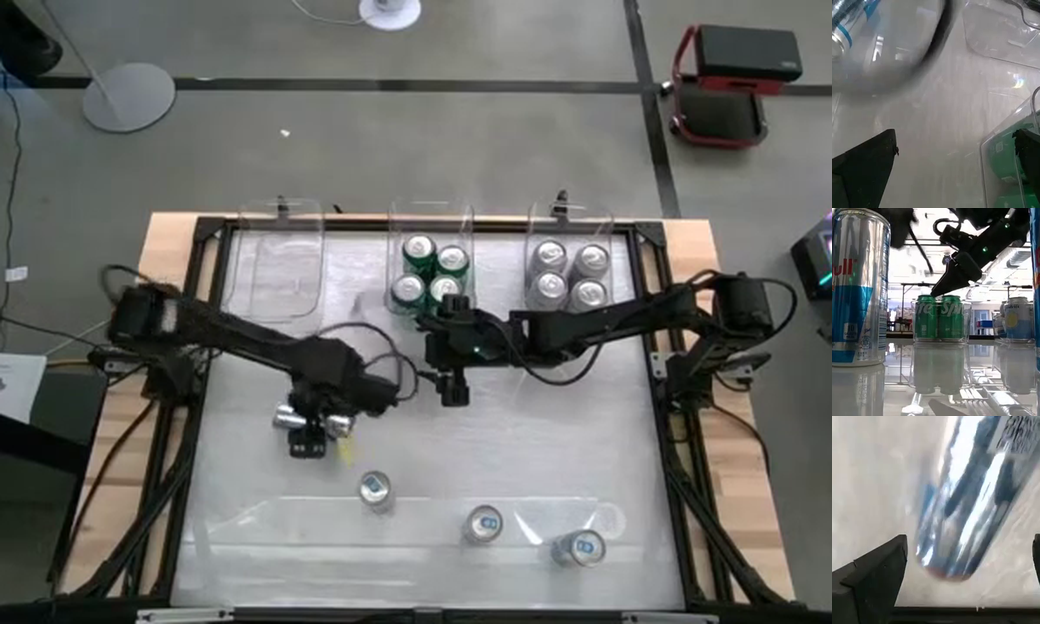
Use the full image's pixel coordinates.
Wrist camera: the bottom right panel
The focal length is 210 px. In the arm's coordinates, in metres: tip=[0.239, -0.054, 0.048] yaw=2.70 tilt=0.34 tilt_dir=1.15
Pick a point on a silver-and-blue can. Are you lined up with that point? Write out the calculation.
Silver-and-blue can: pixel (977, 488)
Spot straight below the gripper: (964, 482)
Gap right in the image ~ 0.011 m
Gap up in the image ~ -0.006 m
Image right, in the arm's axes = (cos(yaw), sin(yaw)) = (cos(2.70), sin(2.70)) = (-0.904, 0.427)
Image up, in the arm's axes = (-sin(yaw), cos(yaw)) = (-0.427, -0.904)
Move = gap right * image right + gap up * image up = 0.011 * (-0.904, 0.427) + (-0.006) * (-0.427, -0.904) = (-0.007, 0.010) m
Goal = tip + move = (0.239, -0.054) + (-0.007, 0.010) = (0.232, -0.044) m
Distance to move = sqrt((-0.007)**2 + 0.010**2) = 0.012 m
Lined up (within 0.02 m)? 0.012 < 0.02, so yes
